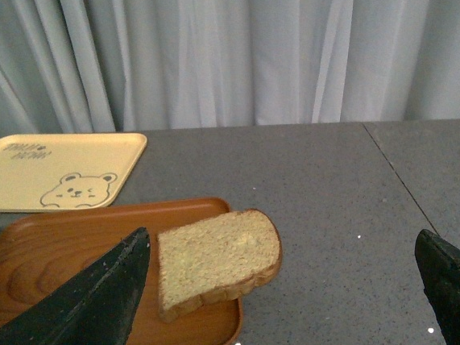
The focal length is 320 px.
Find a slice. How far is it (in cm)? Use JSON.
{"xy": [221, 256], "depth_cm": 36.1}
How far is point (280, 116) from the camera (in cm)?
68.0
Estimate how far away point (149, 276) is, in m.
0.373
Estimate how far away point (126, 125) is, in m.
0.685
